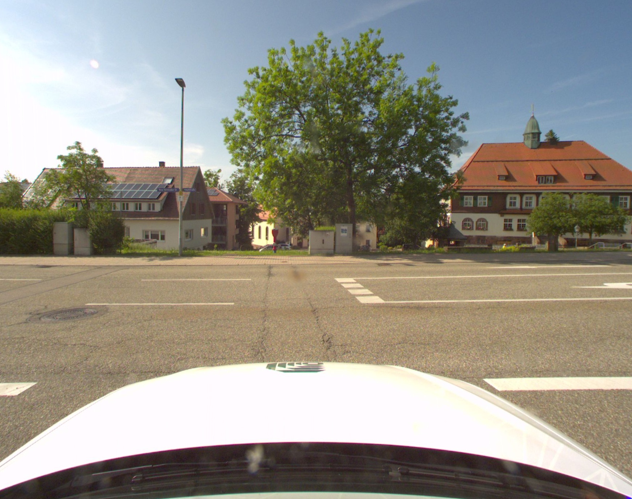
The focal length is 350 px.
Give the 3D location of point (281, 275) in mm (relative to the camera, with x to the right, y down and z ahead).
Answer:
(-1090, 773, 10539)

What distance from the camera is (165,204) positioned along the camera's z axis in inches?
1518

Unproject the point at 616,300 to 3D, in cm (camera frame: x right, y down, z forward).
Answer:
(608, 100, 774)

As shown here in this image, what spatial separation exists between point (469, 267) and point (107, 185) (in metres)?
17.0

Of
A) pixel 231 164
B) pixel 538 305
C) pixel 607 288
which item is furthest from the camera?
pixel 231 164

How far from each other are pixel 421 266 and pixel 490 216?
168 ft

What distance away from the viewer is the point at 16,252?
1547 cm

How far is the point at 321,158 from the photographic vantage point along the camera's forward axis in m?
16.5

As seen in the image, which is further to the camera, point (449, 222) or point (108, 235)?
point (449, 222)

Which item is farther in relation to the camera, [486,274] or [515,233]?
[515,233]

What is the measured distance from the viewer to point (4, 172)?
944 inches

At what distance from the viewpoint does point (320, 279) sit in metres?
10.00

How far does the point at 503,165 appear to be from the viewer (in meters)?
59.4

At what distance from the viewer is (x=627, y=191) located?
2130 inches

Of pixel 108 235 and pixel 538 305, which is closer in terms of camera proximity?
pixel 538 305

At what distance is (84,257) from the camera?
14.8 m

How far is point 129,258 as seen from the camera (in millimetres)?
14629

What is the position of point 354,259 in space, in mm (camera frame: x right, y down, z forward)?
(1547, 378, 14860)

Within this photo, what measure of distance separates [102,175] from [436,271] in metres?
16.4

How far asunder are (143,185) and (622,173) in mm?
68400

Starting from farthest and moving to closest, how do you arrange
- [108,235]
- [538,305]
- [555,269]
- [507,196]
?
1. [507,196]
2. [108,235]
3. [555,269]
4. [538,305]

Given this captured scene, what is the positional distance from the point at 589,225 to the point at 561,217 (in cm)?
382

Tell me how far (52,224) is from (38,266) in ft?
9.87
